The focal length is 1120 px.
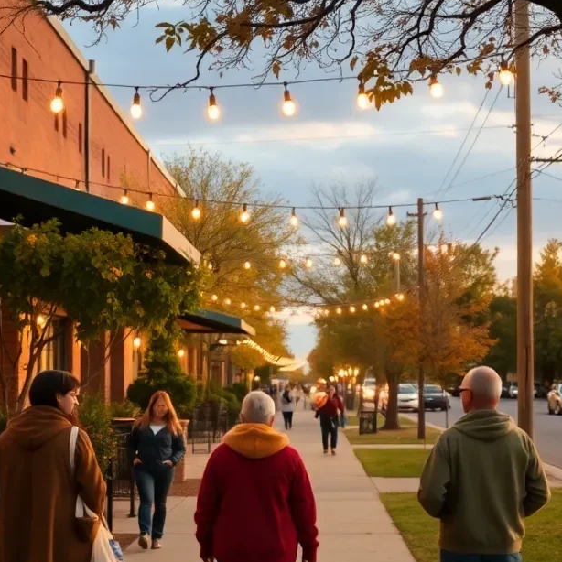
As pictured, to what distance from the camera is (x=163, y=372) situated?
2550 cm

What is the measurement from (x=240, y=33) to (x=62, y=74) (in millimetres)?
17323

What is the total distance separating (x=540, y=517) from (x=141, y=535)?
5.35 m

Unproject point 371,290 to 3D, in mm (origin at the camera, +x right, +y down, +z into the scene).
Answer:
(3726, 402, 46442)

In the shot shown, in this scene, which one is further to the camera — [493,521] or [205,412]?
[205,412]

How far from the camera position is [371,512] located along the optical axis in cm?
1538

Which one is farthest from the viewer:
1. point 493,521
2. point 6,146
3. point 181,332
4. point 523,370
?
point 6,146

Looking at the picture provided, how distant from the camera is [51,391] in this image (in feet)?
19.4

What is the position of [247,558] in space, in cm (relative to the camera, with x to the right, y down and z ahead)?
(-18, 149, 594)

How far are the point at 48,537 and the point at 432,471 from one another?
2.01 m

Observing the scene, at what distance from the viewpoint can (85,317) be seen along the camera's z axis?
364 inches

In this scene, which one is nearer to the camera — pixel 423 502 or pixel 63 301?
pixel 423 502

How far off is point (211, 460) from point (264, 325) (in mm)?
35633

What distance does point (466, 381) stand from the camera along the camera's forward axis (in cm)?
610

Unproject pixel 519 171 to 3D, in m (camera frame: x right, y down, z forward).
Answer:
(3.47, -1.59, 16.40)

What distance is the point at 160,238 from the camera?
939 cm

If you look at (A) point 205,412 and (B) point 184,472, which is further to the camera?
(A) point 205,412

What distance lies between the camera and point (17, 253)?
28.6 ft

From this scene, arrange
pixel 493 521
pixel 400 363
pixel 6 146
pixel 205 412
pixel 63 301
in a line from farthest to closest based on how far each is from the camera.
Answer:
pixel 400 363
pixel 205 412
pixel 6 146
pixel 63 301
pixel 493 521

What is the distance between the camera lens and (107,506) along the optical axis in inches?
529

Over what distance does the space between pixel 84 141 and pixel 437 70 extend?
62.2 ft

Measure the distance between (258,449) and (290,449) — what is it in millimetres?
300

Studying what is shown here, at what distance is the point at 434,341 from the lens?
32.5 meters
